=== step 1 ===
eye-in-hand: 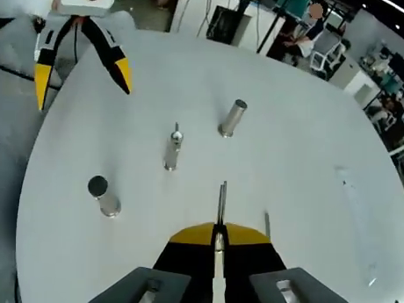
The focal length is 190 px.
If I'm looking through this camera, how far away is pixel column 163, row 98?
12.2 inches.
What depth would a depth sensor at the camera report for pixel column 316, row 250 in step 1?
8.8 inches.
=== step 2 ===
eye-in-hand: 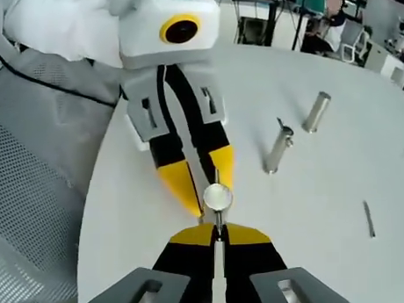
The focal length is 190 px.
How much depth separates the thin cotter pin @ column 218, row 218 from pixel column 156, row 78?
0.8 inches.
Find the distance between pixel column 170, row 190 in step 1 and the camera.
8.9 inches.
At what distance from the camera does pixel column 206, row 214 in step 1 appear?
8.7 inches.
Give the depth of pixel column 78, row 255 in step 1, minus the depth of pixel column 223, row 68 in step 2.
-8.9 inches.
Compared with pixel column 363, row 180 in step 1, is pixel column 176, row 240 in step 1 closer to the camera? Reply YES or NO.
YES.
